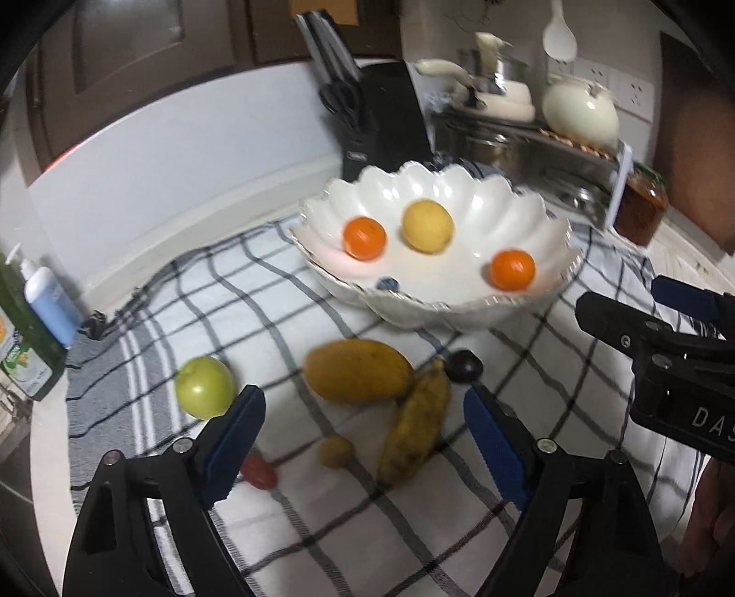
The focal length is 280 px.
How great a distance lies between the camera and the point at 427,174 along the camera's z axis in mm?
355

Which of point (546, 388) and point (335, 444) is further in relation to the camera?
point (546, 388)

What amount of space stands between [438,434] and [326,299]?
0.542ft

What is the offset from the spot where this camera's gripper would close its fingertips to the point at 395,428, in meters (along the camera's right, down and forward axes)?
(0.019, 0.035, 0.030)

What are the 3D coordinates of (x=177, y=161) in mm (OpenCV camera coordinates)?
(-272, -220, 303)

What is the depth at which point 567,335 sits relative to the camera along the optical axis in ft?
0.716

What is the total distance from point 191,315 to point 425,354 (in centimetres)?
25.3

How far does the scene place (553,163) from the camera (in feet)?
1.485

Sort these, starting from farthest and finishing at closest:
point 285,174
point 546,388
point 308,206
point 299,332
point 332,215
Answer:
point 285,174 → point 332,215 → point 308,206 → point 299,332 → point 546,388

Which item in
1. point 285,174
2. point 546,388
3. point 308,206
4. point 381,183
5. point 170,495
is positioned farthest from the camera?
point 285,174

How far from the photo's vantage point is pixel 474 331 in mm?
235

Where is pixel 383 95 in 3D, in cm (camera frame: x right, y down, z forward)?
(2.9, -31.6, 32.4)

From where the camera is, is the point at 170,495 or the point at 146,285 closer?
the point at 170,495

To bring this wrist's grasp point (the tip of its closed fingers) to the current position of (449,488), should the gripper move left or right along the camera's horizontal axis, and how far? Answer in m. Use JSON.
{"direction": "right", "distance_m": 0.054}

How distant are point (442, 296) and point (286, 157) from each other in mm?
360

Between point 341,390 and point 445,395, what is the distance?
0.225 ft

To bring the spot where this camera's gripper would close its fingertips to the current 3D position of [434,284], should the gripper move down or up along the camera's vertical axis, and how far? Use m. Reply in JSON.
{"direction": "up", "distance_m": 0.062}

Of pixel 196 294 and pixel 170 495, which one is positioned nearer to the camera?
pixel 170 495

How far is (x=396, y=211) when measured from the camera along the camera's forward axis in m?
0.353

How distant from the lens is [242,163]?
0.375m

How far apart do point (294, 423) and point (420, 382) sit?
0.095 meters

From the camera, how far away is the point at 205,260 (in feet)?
1.118

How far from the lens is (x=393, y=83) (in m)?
0.320

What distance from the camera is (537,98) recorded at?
392mm

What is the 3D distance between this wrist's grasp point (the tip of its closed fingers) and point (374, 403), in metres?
0.073

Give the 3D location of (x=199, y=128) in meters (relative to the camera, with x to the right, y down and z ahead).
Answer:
(-0.240, -0.266, 0.294)

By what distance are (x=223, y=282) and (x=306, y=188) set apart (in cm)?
24.3
